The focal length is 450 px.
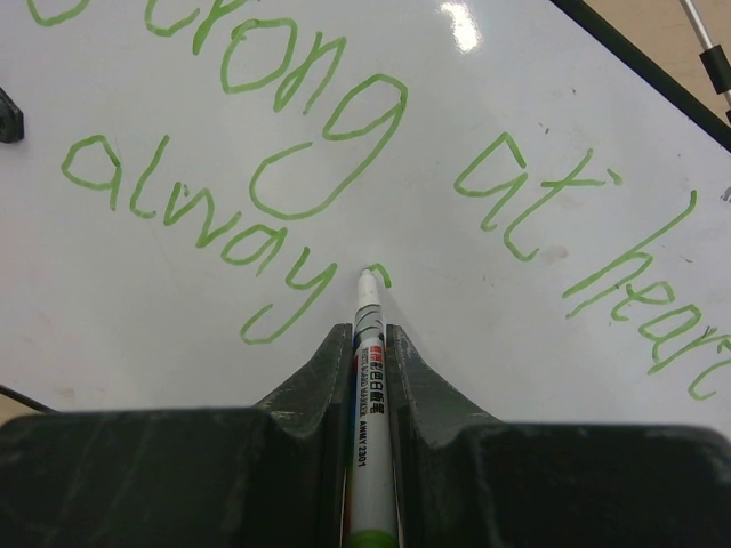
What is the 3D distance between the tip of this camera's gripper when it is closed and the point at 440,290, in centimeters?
5.0

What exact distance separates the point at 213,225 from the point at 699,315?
0.205m

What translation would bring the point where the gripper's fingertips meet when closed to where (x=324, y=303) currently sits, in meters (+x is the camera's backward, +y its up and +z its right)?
(-0.046, 0.008, -0.020)

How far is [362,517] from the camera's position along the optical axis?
0.081 meters

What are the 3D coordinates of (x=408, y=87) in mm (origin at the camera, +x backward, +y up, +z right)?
(-155, 67, 12)

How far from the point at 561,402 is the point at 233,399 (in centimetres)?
15.7

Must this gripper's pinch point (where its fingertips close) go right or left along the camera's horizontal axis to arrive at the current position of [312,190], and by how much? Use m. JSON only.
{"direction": "left", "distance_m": 0.023}

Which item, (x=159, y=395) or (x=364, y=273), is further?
(x=159, y=395)

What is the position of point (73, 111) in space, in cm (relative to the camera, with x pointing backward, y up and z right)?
(-17.0, 6.5, -11.5)

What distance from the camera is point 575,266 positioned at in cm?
17.9

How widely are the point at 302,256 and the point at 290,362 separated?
2.13 inches

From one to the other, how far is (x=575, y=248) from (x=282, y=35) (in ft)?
0.435

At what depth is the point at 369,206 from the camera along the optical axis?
17.5 centimetres

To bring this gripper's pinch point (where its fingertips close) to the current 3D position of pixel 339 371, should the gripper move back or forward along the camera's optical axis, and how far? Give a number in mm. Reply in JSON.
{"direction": "back", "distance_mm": 47}

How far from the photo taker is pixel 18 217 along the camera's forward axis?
19.1 centimetres

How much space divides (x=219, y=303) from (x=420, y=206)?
9.9 centimetres

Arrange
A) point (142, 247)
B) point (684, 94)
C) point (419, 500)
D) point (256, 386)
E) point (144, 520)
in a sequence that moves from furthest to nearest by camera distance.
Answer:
point (256, 386), point (142, 247), point (684, 94), point (419, 500), point (144, 520)

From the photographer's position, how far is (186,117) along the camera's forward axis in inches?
6.55

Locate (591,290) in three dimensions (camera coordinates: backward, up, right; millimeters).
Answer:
(-183, -4, 89)

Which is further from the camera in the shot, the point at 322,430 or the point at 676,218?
the point at 676,218

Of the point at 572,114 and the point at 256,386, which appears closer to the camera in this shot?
the point at 572,114

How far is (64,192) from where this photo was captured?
0.603 feet

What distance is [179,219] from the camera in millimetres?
185

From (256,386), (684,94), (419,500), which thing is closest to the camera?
(419,500)

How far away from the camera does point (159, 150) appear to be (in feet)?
0.567

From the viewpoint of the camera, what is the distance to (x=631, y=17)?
0.457ft

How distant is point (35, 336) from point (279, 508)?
0.761 feet
